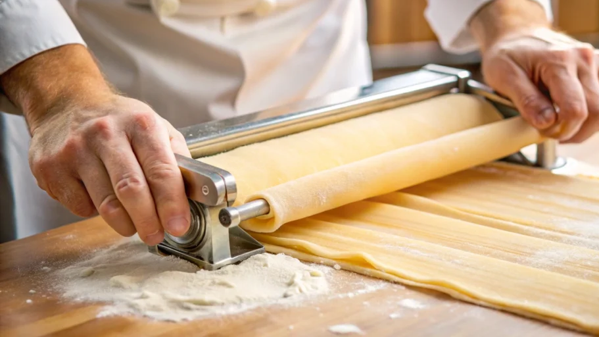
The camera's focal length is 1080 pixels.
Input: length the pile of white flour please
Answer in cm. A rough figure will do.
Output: 18 cm
